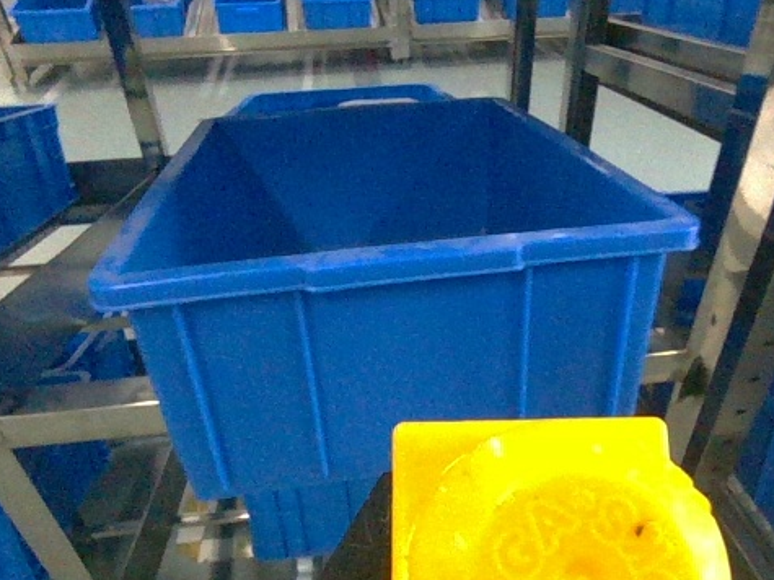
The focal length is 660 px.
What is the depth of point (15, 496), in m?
0.612
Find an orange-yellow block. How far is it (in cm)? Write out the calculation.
Position in the image: (558, 574)
Edge pixels: (391, 572), (730, 572)
Span in pixels = 730 - 391 = 339 px
Real span ~ 3.4 cm
Depth = focal length * real span / span in pixels = 660 * 3.4 / 339 = 6.6 cm
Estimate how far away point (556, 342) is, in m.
0.424
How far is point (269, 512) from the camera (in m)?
0.890
